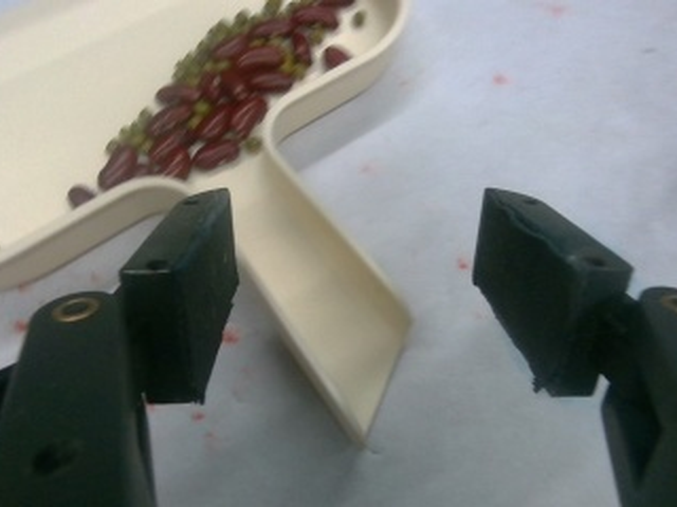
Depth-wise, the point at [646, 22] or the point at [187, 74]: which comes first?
point at [187, 74]
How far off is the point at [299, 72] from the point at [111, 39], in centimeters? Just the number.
7
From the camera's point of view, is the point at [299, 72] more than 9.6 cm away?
Yes.
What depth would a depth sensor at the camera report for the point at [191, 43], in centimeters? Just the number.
16
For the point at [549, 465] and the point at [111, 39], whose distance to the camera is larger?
point at [111, 39]
